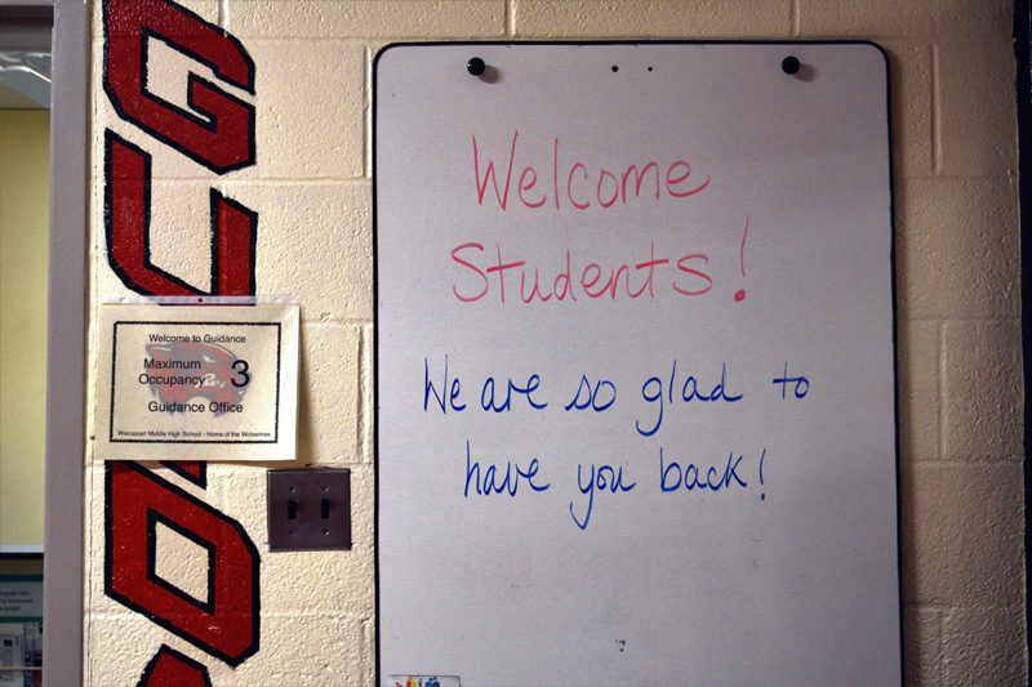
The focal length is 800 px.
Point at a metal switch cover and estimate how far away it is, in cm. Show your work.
Location: (308, 509)
Edge pixels: (268, 529), (350, 490)
Size in pixels = √((350 - 268)² + (529 - 490)²) = 91 px
Actual size ≈ 12.6 cm
Depth = focal length × actual size / size in pixels = 800 × 12.6 / 91 = 110.8 cm
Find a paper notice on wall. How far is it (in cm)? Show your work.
Location: (196, 380)
Edge pixels: (98, 386), (297, 378)
Size in pixels = √((297 - 98)² + (386 - 378)²) = 199 px
Actual size ≈ 28.0 cm
Depth = focal length × actual size / size in pixels = 800 × 28.0 / 199 = 112.6 cm
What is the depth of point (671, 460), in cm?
112.5
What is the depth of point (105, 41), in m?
1.141
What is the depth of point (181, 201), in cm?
113.9
